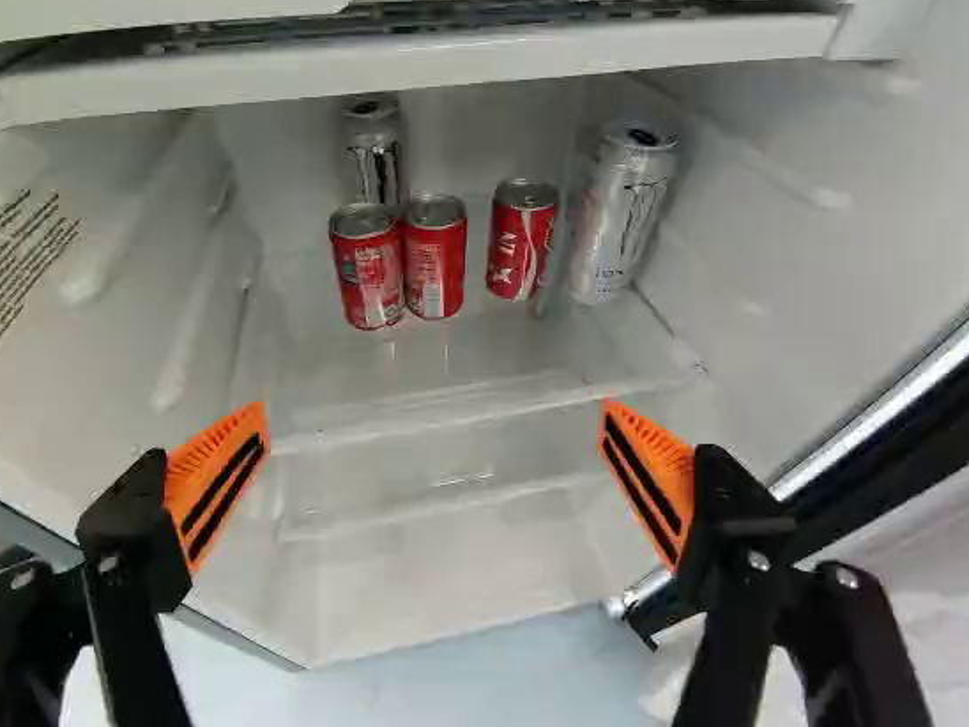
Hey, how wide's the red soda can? roughly 53mm
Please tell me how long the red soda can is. roughly 111mm
